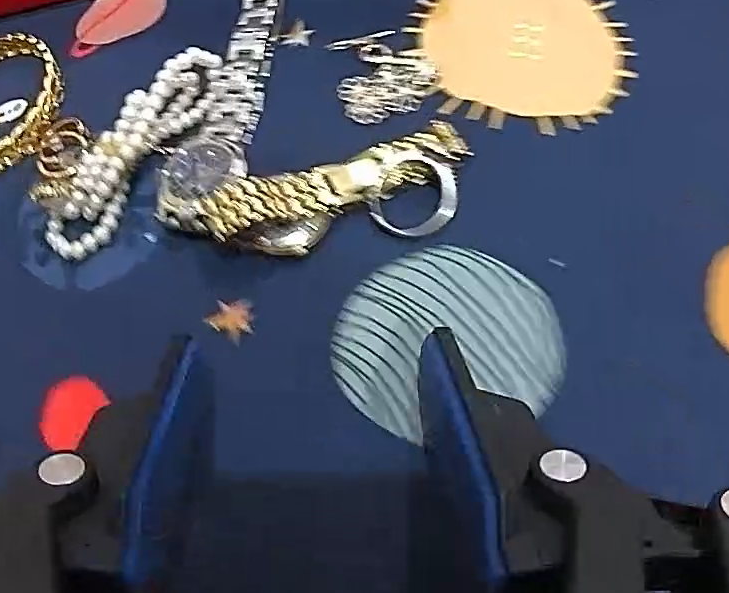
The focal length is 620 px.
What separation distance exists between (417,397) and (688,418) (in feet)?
0.20

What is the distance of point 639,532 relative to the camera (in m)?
0.07

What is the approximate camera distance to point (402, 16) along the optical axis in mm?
179

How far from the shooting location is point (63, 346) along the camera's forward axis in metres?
0.14

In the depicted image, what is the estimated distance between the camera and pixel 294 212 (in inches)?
5.79

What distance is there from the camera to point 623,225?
145 mm

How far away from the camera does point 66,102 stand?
0.18 metres

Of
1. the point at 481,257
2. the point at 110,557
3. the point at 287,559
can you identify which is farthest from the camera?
the point at 481,257

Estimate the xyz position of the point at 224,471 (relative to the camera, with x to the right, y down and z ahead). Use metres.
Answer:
(-0.030, 0.039, 0.129)

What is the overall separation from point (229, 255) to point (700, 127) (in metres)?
0.14

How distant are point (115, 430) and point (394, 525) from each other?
6.1 centimetres

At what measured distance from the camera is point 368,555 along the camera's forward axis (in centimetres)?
12.0

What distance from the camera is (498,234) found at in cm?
14.8

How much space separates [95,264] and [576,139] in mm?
133

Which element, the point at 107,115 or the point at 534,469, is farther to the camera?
the point at 107,115

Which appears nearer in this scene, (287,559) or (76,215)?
(287,559)

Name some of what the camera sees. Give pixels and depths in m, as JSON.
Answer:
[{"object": "gold watch", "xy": [301, 197], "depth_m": 0.148}]

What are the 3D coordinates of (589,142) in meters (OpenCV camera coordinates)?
(0.061, -0.040, 0.156)
